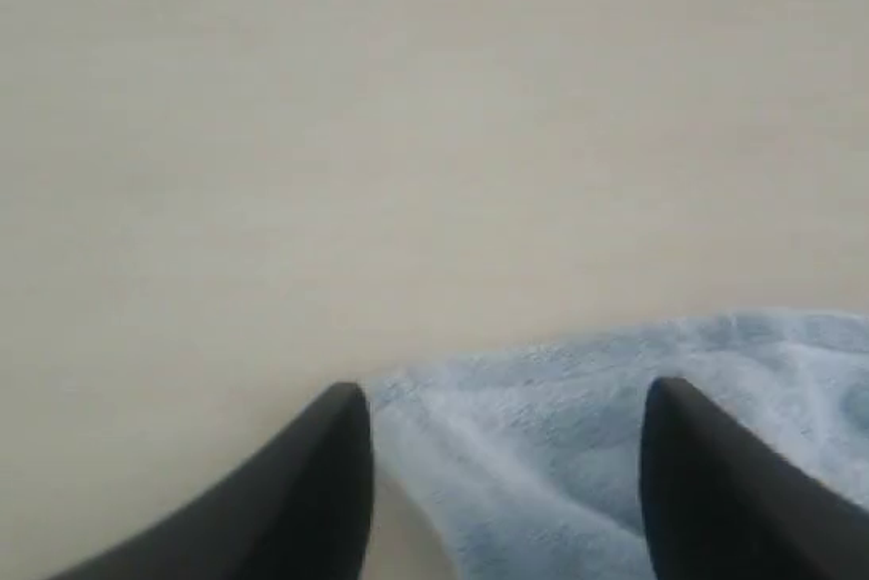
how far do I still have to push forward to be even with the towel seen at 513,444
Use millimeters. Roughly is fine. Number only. 144
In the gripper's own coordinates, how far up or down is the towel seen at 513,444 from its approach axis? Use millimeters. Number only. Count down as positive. 90
